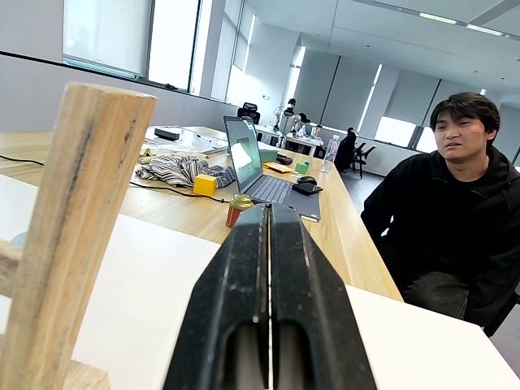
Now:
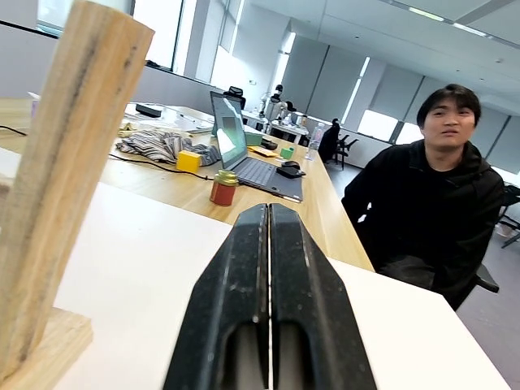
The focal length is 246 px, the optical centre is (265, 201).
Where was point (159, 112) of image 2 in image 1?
[177, 135]
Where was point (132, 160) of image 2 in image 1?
[151, 187]
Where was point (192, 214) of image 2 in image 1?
[208, 243]
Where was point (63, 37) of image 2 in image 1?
[59, 123]
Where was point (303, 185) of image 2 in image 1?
[320, 202]
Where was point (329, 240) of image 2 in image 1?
[351, 262]
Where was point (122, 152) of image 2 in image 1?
[142, 179]
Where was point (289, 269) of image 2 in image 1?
on the gripper
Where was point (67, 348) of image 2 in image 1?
out of view
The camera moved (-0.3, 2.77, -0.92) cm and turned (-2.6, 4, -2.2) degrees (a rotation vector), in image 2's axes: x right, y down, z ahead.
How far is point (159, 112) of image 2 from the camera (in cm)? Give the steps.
Match in image 1: (177, 135)
Lens distortion: small
With the camera's turn undone = (177, 135) rotated by (2.6, -4, 2.2) degrees = (159, 117)
Shift in y = 117 - 112 = 5 px, too small to triangulate
Depth ~ 123.5 cm
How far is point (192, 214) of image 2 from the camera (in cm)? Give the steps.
Match in image 1: (208, 243)
Lens distortion: small
With the camera's turn undone = (208, 243) rotated by (2.6, -4, 2.2) degrees = (189, 230)
Shift in y = 230 - 214 = 16 px
Pixels from centre = 230 - 201 = 29 px
Depth = (focal length * move down - pixels from centre * move ahead) / shift = (246 * 2.77 - 29 * (-0.92)) / 16 = (681.42 - (-26.68)) / 16 = 708.1 / 16 = 44.3 cm
